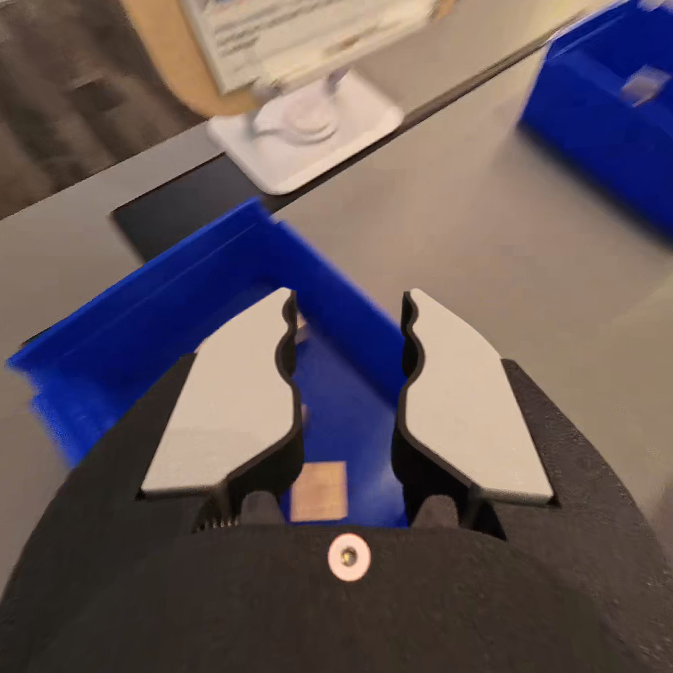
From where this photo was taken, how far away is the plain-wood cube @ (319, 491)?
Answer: 10.8 inches
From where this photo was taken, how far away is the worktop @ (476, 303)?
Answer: 14.6 inches
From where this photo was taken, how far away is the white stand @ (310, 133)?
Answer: 17.3 inches
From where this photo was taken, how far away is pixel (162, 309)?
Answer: 12.2 inches
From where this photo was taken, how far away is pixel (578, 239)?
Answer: 15.7 inches
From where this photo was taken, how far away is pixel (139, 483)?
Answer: 2.6 inches
